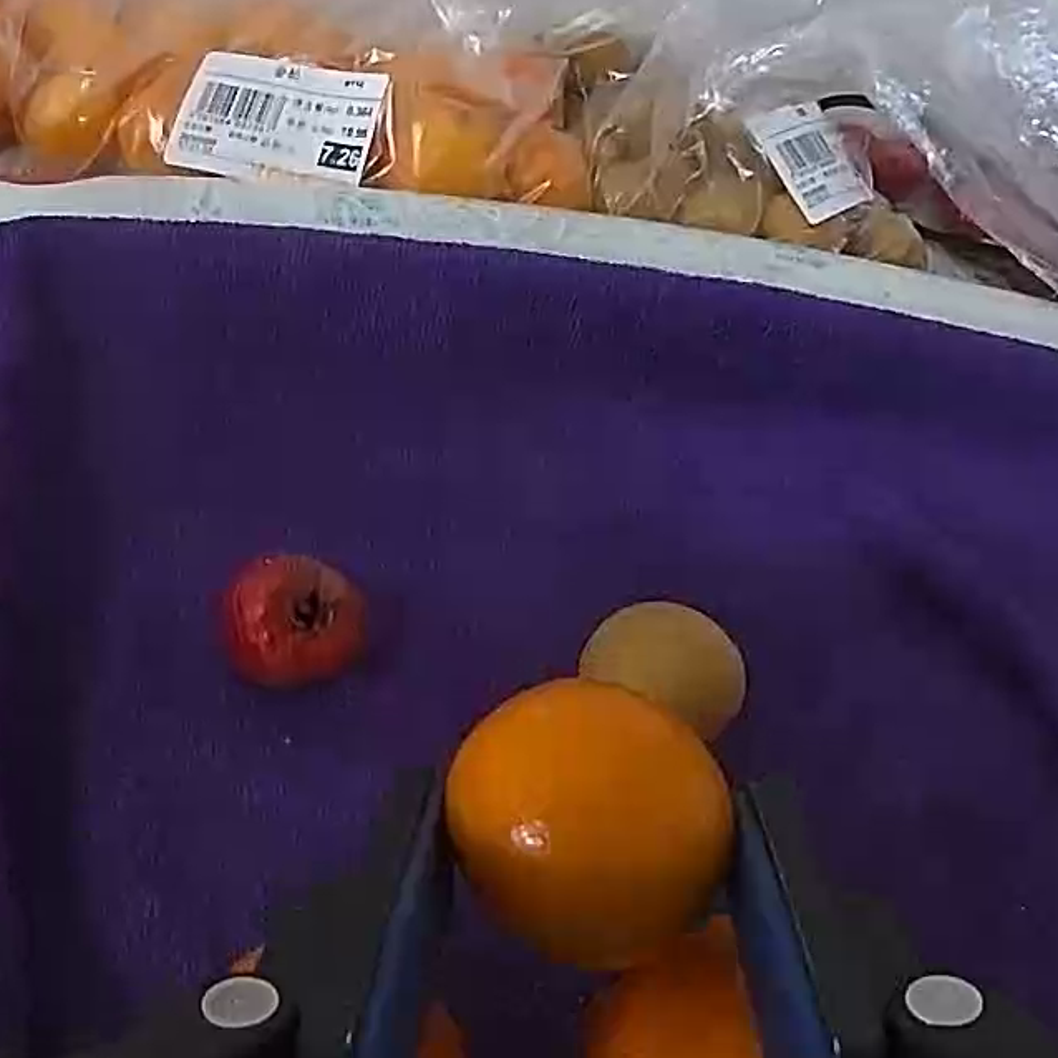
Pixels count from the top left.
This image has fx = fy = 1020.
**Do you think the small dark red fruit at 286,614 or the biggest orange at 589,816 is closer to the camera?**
The biggest orange is in front.

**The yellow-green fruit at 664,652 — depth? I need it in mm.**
Depth: 165 millimetres.

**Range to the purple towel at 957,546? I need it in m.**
Its depth is about 0.228 metres.

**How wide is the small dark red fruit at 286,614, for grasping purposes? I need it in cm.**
I'd say 2.3 centimetres.

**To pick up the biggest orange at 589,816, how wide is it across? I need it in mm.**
Best guess: 32 millimetres.

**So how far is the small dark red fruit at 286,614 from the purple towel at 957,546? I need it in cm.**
It's about 15.3 centimetres.

